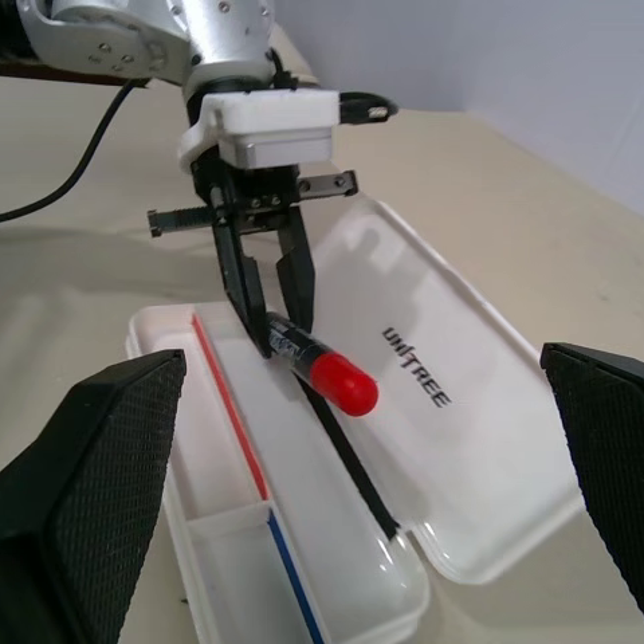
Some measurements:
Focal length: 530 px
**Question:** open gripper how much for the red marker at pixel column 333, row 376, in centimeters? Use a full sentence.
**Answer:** In reality, the red marker at pixel column 333, row 376 is 1.7 cm wide.

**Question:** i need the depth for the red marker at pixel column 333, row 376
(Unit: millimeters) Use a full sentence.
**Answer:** In camera coordinates, the red marker at pixel column 333, row 376 has a depth of 217 mm.

